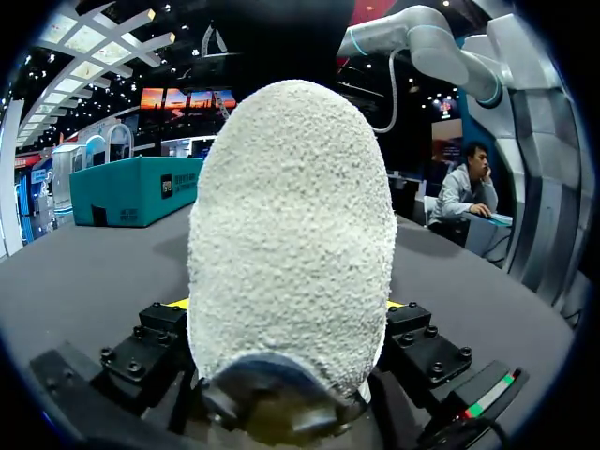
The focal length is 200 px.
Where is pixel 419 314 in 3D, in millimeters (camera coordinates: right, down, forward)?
(53, 38, 65)

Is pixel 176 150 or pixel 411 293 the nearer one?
pixel 411 293

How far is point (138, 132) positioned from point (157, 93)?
1.254m

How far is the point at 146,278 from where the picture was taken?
0.163m

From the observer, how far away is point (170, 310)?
0.067 metres

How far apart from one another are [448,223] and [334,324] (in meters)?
1.527

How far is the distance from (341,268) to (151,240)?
0.324m

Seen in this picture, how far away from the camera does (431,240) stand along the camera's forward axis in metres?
0.316

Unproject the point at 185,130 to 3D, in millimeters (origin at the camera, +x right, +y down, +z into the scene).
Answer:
(-2943, -2548, 4385)

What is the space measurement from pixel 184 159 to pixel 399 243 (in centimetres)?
55.3

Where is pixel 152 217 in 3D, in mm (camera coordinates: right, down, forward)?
(-294, -16, 338)

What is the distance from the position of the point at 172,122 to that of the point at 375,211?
6.000 metres

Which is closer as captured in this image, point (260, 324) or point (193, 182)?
point (260, 324)

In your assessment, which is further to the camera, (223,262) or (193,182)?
(193,182)

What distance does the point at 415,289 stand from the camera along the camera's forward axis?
6.73 inches

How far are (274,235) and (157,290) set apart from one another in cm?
17.1

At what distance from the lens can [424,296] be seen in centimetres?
15.6

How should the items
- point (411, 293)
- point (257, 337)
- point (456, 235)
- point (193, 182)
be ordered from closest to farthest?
point (257, 337)
point (411, 293)
point (193, 182)
point (456, 235)

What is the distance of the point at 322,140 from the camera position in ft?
0.174

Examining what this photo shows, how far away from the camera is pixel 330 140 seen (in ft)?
0.175

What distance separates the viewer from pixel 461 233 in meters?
1.008

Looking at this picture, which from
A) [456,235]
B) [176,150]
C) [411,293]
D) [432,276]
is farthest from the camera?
[176,150]

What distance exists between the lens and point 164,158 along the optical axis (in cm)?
36.7
